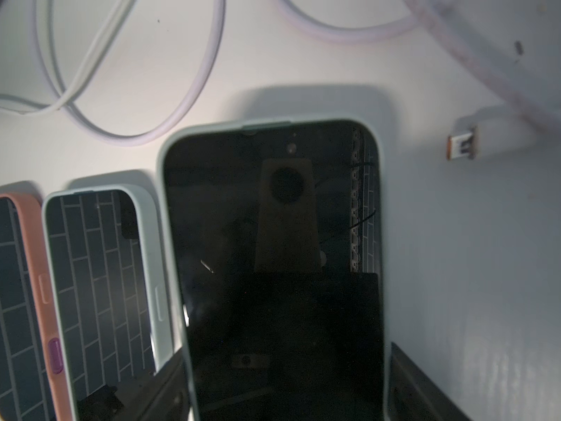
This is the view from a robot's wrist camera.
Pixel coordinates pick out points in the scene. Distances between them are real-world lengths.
- Please give distance of the point at (34, 29) from the point at (513, 389). Roughly is fine.
- approx 28 cm
- Compute the depth of the point at (136, 146) in camera coordinates. Roughly is fine.
- Somewhere near 12 cm.
- Estimate the real-world distance between the point at (79, 277) and the point at (30, 306). Roughly is fine.
- Estimated: 5 cm.
- distance from camera to the point at (30, 306)? Roughly is fine.
- I'd say 15 cm.
- If I drew a straight line from the point at (136, 146) to the point at (539, 18), how long would it be? Roughly is fine.
- Somewhere around 17 cm.
- camera distance: the point at (34, 29) less than the point at (513, 389)?
- No.
- Say the depth of the point at (539, 18). Roughly is fine.
- 7 cm or so.
- From the camera, how far is the point at (79, 277)? Roughly is fine.
- That's 13 cm.
